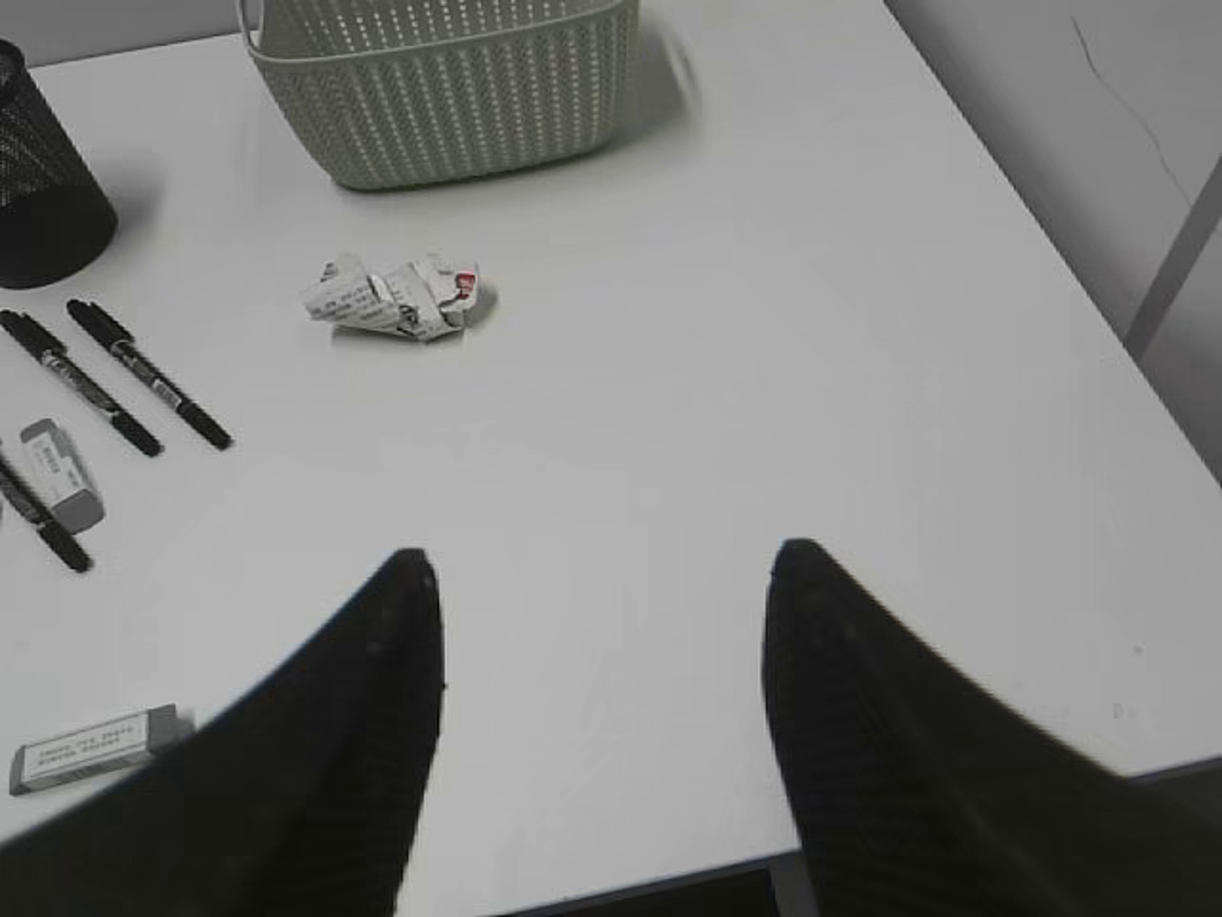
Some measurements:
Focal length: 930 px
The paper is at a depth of 433 millimeters.
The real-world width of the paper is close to 32 millimeters.
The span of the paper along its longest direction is 77 millimeters.
